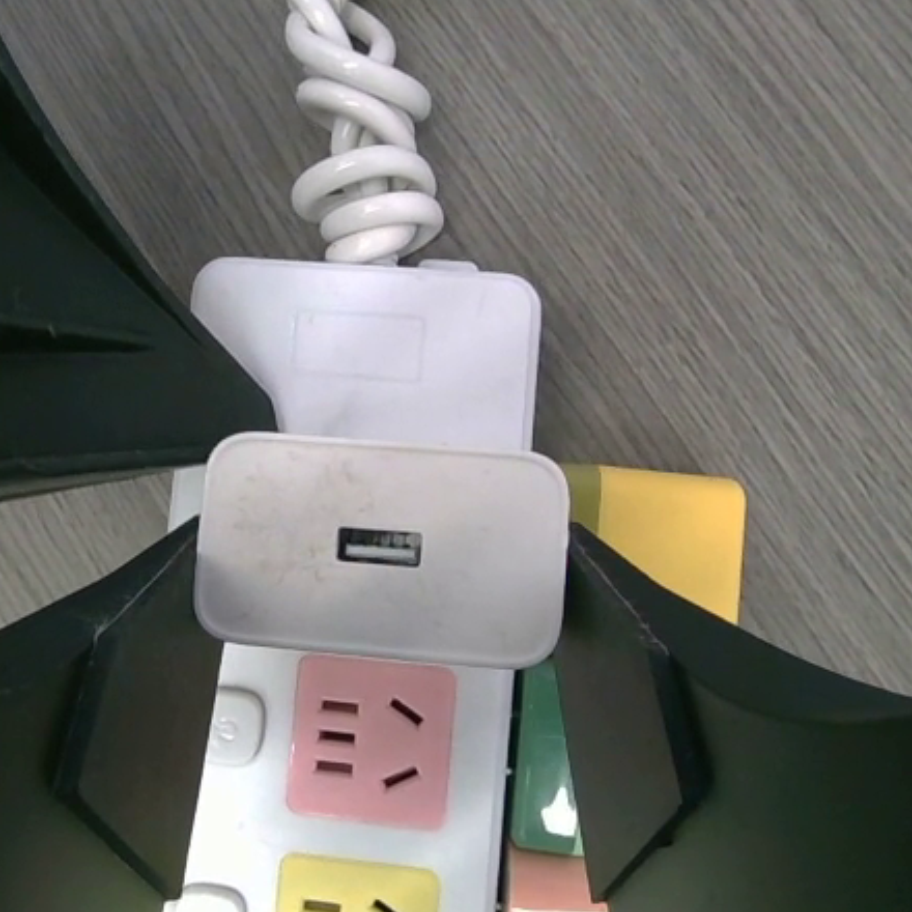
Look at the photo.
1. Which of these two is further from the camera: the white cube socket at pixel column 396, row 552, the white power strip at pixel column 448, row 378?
The white power strip.
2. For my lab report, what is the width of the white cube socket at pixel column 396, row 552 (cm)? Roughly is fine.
Approximately 3 centimeters.
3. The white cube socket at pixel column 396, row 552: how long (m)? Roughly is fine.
Approximately 0.05 meters.
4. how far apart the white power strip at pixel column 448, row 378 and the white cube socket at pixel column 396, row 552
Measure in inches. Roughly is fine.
Approximately 3 inches.
